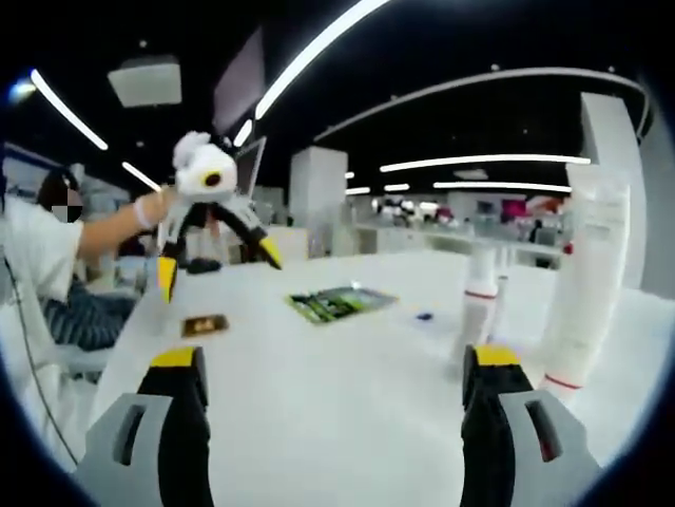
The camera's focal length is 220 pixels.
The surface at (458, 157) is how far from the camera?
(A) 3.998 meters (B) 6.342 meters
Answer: (A)
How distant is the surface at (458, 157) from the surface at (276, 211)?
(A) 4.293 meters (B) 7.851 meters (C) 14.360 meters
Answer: (A)
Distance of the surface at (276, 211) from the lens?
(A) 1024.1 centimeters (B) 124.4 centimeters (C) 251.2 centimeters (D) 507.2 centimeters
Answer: (D)
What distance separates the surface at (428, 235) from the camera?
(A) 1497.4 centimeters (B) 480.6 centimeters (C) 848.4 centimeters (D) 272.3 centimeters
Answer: (D)
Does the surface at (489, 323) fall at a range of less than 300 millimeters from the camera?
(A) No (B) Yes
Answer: (B)
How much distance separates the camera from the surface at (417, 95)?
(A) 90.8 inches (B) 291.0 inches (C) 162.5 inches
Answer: (A)
